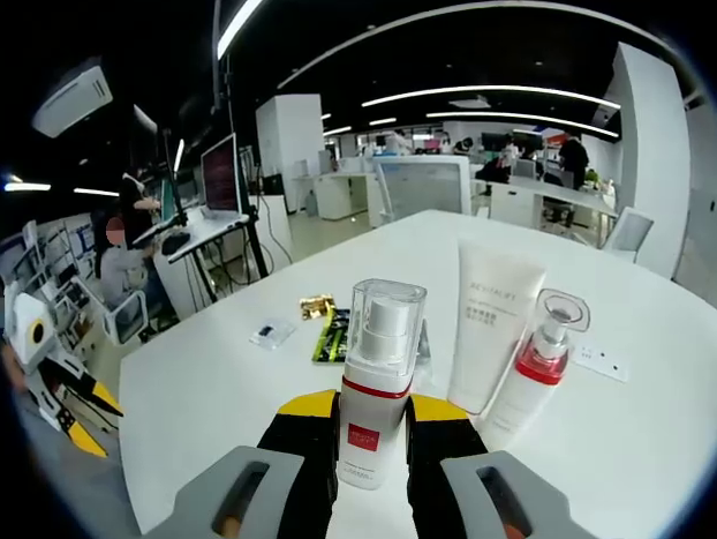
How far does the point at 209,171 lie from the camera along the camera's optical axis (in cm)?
69.5

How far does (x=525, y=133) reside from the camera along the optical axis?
3164 mm

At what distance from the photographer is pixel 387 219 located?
4.063 feet

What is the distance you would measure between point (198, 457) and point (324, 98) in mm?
5884

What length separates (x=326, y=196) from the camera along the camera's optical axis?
146.07 inches

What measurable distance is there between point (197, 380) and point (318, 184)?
3.770 meters

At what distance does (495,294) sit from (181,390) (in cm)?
41.1

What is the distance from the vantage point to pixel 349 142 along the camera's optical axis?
17.185 feet

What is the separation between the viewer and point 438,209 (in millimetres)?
1063

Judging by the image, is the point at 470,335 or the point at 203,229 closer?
the point at 470,335

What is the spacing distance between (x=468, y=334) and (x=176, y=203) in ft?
5.219

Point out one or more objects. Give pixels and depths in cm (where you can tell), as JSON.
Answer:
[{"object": "tall white squeeze tube", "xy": [490, 323], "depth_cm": 14.1}, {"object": "round white table", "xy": [679, 373]}, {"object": "red-bodied bottle", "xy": [535, 368], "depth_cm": 11.2}, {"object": "pump bottle", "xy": [378, 387], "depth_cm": 8.7}]

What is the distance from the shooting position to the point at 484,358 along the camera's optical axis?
0.148 m

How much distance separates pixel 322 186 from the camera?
3.676 metres

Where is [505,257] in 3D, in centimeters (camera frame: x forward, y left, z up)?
(12.6, -8.7, 0.8)

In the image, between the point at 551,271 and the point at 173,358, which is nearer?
the point at 173,358

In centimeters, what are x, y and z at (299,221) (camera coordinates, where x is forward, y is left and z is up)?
(412.4, 103.8, 85.1)

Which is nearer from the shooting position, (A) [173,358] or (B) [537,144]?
(A) [173,358]
